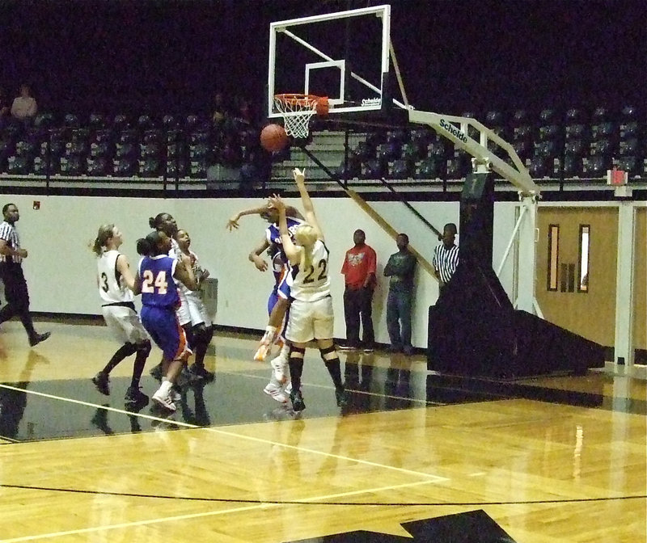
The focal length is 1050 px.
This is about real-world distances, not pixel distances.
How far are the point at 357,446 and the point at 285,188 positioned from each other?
1069 cm

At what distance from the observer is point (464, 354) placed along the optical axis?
42.2ft

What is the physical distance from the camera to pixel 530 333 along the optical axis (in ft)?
41.9

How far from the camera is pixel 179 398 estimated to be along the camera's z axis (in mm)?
10484

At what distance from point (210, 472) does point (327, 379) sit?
5.17 meters

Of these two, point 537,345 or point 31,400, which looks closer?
point 31,400

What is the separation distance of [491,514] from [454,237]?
9151 millimetres

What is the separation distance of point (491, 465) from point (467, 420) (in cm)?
200

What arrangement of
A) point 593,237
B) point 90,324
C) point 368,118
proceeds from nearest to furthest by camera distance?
point 368,118 → point 593,237 → point 90,324

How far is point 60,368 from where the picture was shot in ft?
41.6

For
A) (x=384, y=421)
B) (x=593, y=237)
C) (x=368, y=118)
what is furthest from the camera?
(x=593, y=237)

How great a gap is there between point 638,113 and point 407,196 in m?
4.44

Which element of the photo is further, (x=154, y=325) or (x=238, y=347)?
(x=238, y=347)

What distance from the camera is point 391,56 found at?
1248 cm

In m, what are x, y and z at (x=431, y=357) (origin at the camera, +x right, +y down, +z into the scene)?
(1.35, 1.08, 13.13)

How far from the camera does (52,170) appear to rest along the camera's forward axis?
21141 mm

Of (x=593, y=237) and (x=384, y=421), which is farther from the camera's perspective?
(x=593, y=237)

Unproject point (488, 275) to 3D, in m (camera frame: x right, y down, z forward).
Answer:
(2.00, 0.05, 12.71)

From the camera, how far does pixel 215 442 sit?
27.2 ft

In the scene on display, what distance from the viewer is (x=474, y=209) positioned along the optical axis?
12789 mm

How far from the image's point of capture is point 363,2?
59.4 feet

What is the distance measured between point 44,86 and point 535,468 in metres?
18.6

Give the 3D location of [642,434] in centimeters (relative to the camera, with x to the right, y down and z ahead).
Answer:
(281, 143, 923)
